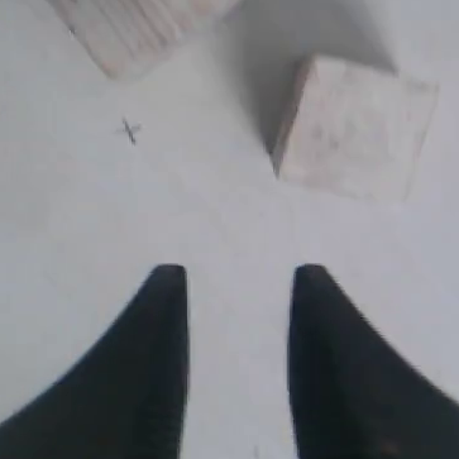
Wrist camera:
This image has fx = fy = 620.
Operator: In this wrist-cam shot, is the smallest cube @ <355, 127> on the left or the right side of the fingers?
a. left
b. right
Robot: b
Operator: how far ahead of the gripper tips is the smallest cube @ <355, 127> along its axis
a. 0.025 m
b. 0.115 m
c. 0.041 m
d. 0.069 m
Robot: d
